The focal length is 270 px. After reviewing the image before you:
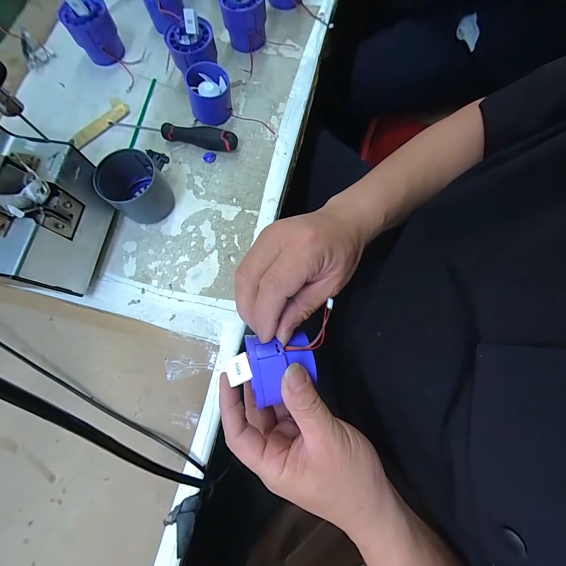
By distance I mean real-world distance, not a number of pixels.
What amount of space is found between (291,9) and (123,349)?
0.49 meters

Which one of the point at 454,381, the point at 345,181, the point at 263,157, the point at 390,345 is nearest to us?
the point at 454,381

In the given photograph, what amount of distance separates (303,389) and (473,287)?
0.15m

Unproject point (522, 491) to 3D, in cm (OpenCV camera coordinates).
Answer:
(13.0, 11.3, 14.7)

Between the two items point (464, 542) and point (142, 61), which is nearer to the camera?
point (464, 542)

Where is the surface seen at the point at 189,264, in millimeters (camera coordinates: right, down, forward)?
(-101, -21, 295)

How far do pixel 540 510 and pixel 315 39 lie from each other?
1.661ft

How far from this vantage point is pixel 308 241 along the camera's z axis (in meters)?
0.18

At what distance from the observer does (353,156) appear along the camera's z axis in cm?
48.7

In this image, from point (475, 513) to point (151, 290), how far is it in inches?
12.60

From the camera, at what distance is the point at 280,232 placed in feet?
0.63

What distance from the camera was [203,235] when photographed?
0.994 ft

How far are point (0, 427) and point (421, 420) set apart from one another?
0.39 metres

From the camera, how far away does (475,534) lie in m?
0.18

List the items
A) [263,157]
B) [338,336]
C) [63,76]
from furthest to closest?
[63,76], [263,157], [338,336]

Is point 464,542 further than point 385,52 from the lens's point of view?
No

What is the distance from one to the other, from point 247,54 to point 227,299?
1.096 ft

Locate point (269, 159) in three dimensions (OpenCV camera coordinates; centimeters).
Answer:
(-1.7, -14.8, 32.5)

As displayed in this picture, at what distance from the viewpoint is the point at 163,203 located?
0.30 metres

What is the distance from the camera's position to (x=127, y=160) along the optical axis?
10.95 inches

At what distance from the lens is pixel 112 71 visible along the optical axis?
364mm

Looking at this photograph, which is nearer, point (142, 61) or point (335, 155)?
point (142, 61)

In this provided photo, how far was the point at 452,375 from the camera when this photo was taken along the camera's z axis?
0.20 m
